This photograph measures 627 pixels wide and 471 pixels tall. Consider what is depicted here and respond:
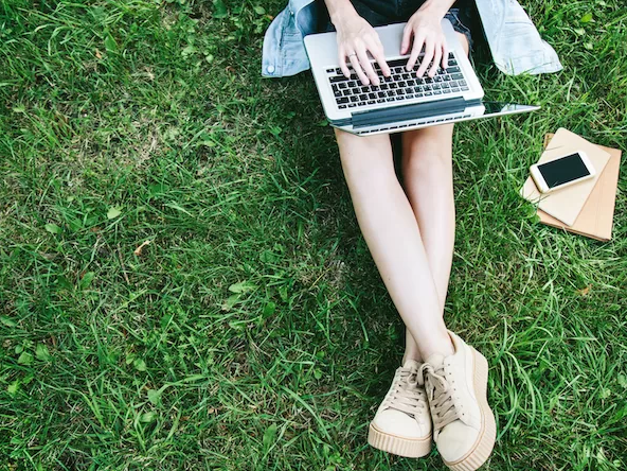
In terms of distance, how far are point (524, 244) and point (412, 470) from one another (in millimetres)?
1097

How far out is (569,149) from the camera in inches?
101

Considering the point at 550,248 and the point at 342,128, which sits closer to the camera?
the point at 342,128

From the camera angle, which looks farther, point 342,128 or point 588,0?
point 588,0

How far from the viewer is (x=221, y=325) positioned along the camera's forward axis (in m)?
2.30

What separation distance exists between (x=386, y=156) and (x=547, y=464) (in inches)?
55.1

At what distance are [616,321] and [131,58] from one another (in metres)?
2.56

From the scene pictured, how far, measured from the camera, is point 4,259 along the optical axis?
2.36m

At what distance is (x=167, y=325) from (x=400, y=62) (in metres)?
1.45

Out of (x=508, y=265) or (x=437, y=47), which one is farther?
(x=508, y=265)

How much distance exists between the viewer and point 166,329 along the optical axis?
2274 millimetres

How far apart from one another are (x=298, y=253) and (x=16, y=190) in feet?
4.40

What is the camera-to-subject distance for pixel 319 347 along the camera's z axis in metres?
2.30

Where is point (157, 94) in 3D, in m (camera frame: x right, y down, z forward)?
(-0.76, -0.68, 2.58)

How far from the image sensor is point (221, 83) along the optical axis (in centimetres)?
261

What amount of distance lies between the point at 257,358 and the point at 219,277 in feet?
1.27

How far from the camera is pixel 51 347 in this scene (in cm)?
227

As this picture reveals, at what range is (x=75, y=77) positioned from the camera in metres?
2.60

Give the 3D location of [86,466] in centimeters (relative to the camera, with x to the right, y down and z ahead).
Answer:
(-91, 92, 215)

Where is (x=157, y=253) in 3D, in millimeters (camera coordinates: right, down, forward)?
(-701, 78, 2395)

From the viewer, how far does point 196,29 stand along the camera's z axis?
2.69m
